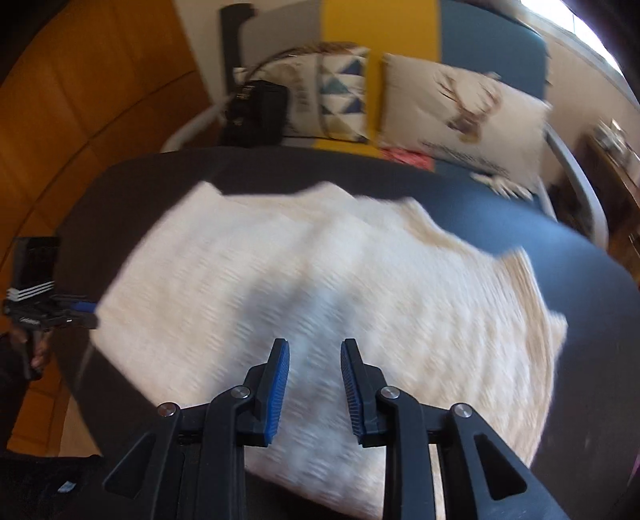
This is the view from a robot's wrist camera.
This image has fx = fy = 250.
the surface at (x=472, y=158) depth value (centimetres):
51.6
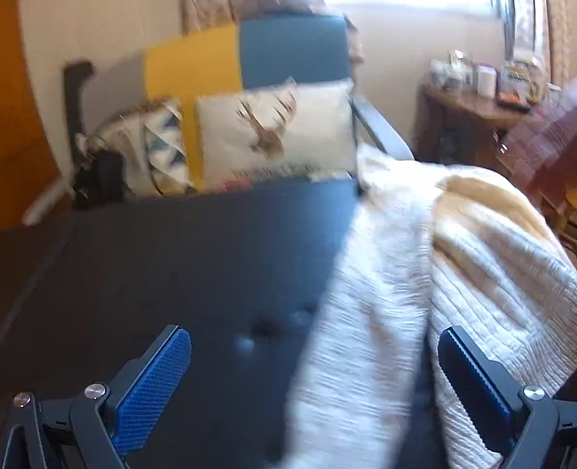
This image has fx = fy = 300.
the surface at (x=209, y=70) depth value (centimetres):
86.9
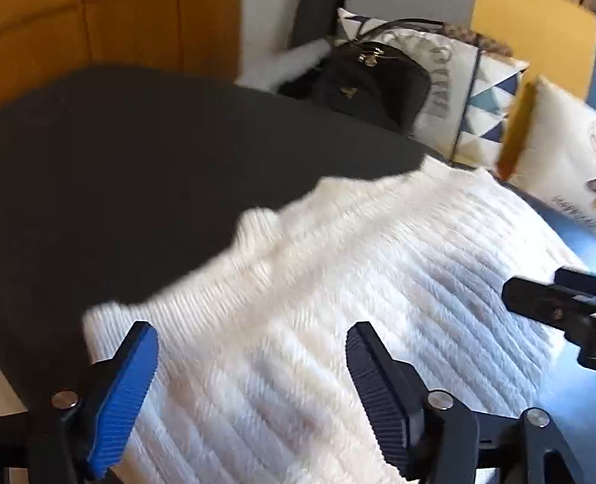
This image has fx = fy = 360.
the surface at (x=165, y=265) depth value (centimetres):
30.9
